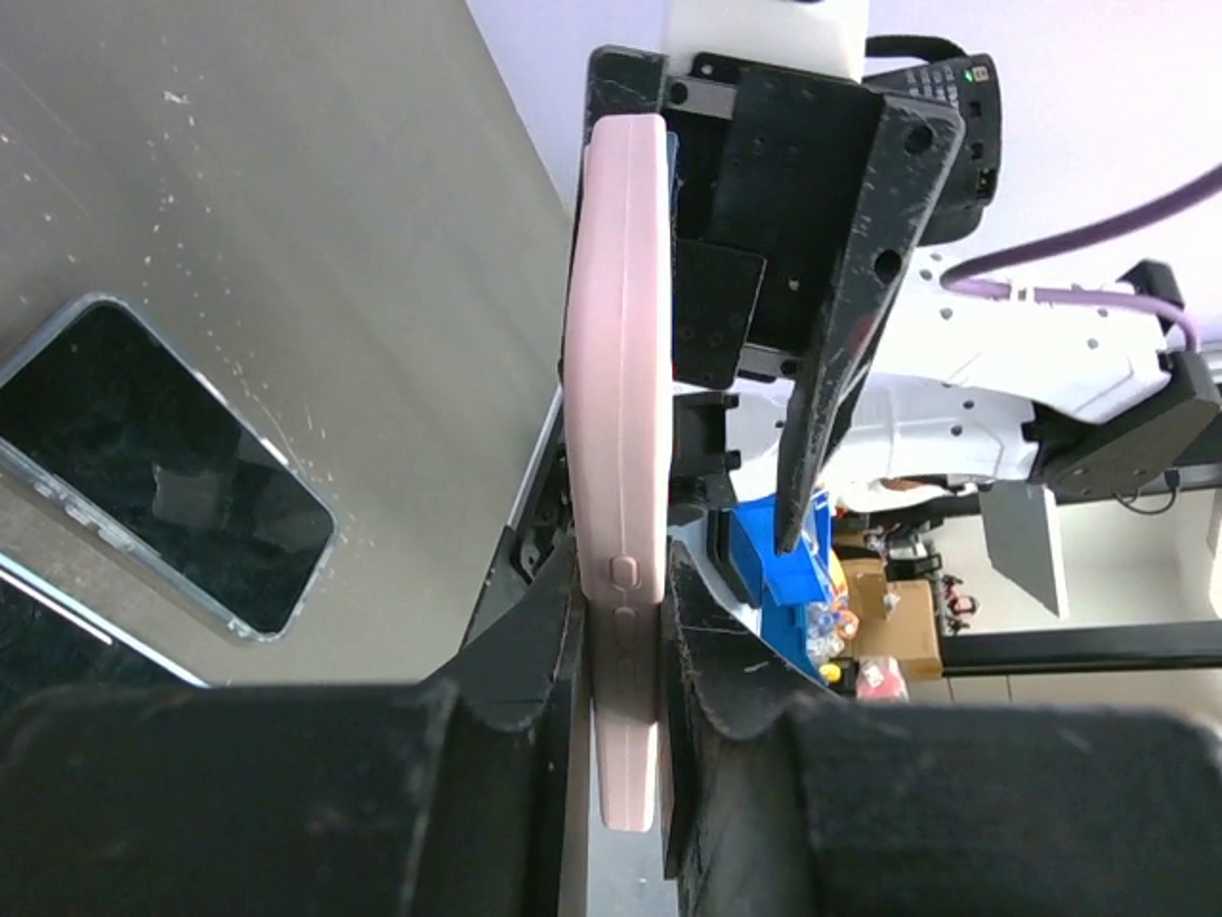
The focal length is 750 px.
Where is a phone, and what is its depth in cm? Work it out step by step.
Pixel: (121, 434)
Opposite edges: (17, 351), (318, 570)
Span in the image = √((318 − 17)² + (570 − 351)²) = 372 px
True span ≈ 14.9 cm
Depth = focal length × true span / span in the image = 750 × 14.9 / 372 = 30.0 cm
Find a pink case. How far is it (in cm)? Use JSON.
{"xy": [617, 325], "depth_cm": 8.4}
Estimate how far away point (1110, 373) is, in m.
0.384
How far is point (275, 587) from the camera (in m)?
0.334
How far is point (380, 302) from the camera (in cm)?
44.0
